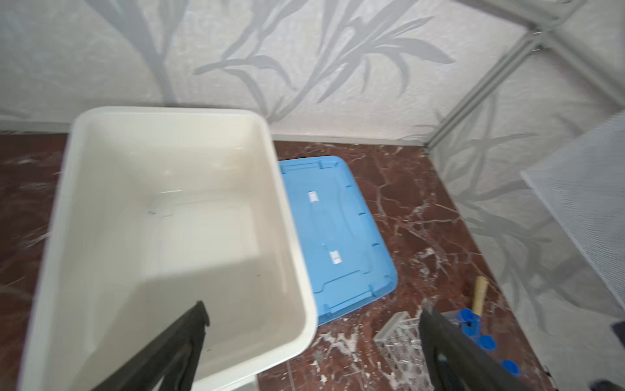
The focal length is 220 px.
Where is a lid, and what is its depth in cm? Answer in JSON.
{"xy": [352, 273], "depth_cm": 46.1}
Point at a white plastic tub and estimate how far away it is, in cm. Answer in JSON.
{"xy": [174, 228], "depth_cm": 39.8}
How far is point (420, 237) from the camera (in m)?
0.572
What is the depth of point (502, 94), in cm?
61.1
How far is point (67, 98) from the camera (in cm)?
41.5
